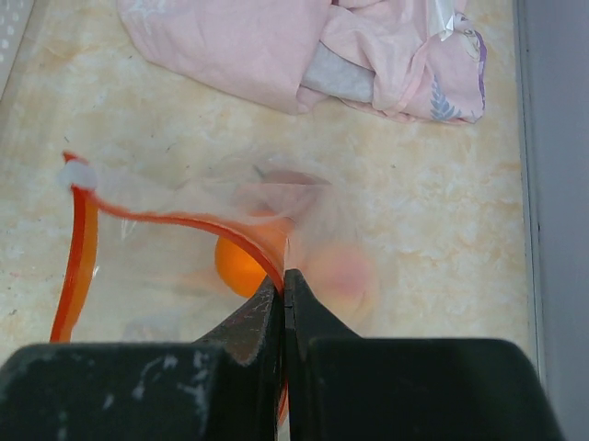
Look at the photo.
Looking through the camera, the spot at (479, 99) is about 16.1 inches away.
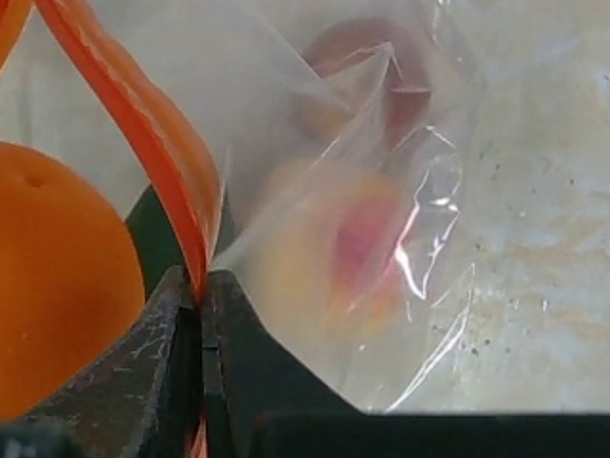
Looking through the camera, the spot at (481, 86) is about 14.3 inches away.
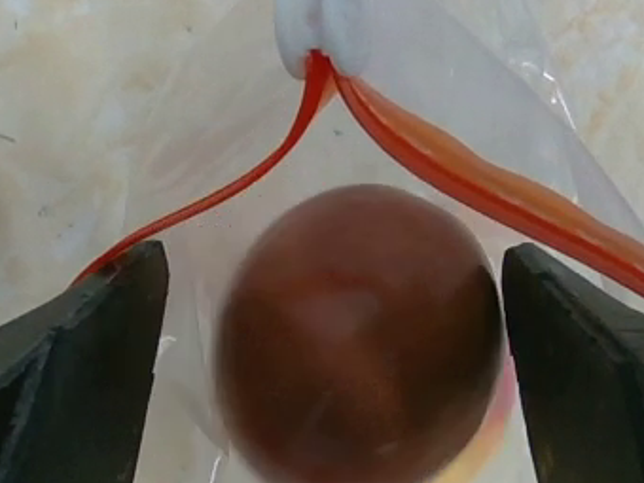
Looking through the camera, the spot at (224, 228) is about 11.6 inches away.
